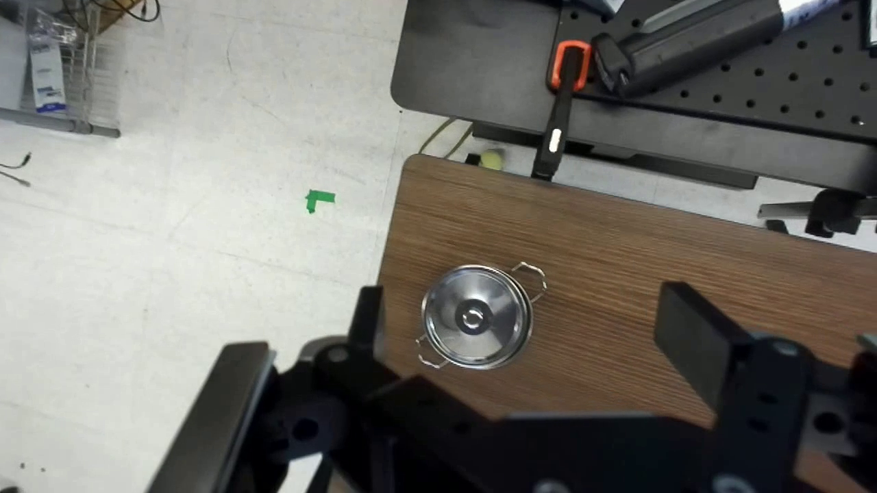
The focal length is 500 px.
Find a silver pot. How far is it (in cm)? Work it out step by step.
Position in the image: (476, 309)
Opposite edges: (421, 313), (532, 316)
Apparent size = √((532 − 421)² + (316 − 313)²) = 111 px
Actual size ≈ 11.0 cm
Depth = focal length × actual size / apparent size = 500 × 11.0 / 111 = 49.5 cm
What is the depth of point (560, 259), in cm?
50.6
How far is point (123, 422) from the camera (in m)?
1.519
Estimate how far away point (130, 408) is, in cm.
151.0
